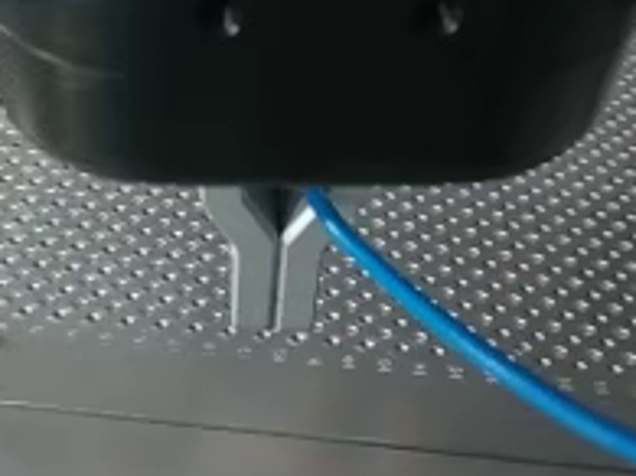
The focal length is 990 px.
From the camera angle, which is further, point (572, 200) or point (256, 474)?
point (572, 200)

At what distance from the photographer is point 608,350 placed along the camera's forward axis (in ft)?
1.968

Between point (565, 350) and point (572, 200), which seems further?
point (572, 200)

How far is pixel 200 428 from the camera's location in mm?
517

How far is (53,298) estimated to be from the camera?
57.3 cm

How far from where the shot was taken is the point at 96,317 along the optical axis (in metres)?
0.566

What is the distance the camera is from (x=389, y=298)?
1.996 ft

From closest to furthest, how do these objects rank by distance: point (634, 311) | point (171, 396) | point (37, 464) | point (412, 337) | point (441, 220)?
point (37, 464)
point (171, 396)
point (412, 337)
point (634, 311)
point (441, 220)

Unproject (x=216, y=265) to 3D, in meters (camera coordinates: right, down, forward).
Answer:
(-0.063, 0.017, 0.613)

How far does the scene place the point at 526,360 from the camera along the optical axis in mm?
585

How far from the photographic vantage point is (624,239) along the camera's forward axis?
680mm

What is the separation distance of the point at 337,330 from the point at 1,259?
0.210 meters

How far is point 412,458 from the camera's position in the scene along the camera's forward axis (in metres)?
0.521

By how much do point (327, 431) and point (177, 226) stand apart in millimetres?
183

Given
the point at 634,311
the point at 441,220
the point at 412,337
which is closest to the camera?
the point at 412,337

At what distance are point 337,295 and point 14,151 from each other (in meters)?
0.252

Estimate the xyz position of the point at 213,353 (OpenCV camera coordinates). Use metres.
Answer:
(-0.059, 0.066, 0.557)

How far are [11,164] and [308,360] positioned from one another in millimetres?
256

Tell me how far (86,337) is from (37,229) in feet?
0.328

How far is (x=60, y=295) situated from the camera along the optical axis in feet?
1.887

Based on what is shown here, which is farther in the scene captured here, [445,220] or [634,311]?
[445,220]

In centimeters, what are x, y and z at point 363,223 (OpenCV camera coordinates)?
(3.0, -1.0, 66.2)

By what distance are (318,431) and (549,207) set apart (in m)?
0.263
